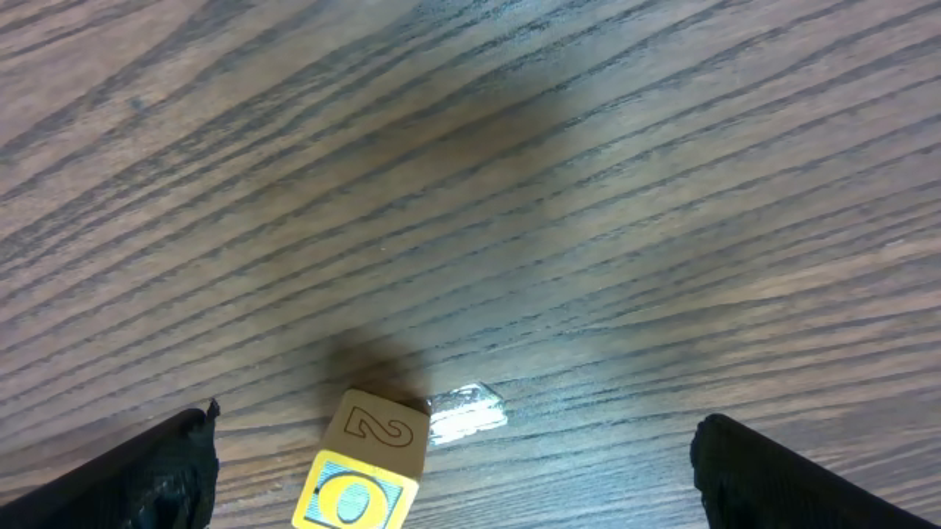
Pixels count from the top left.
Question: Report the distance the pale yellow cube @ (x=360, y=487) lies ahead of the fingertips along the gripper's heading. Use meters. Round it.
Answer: 0.02 m.

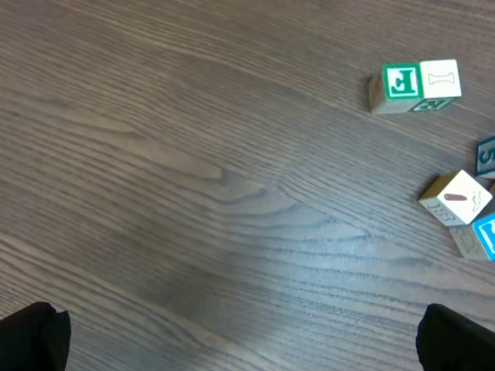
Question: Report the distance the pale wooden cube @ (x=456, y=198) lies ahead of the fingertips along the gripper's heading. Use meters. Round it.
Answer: 0.17 m.

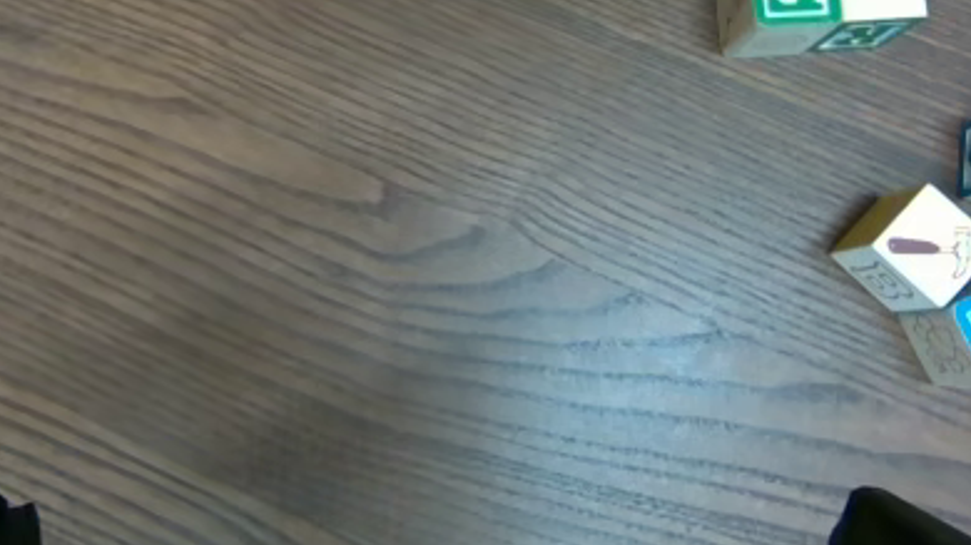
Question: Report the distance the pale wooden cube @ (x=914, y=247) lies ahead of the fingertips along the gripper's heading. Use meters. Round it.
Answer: 0.17 m.

